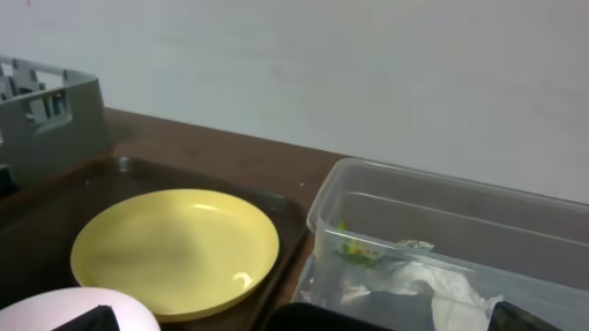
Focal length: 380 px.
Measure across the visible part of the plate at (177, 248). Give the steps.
True span: about 18.2 cm
Opposite edges: (70, 263), (279, 247)
Apparent span = sqrt((279 - 70)^2 + (263 - 247)^2) = 210 px
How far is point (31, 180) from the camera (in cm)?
45.3
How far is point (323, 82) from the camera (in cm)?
58.0
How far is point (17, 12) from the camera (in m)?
0.68
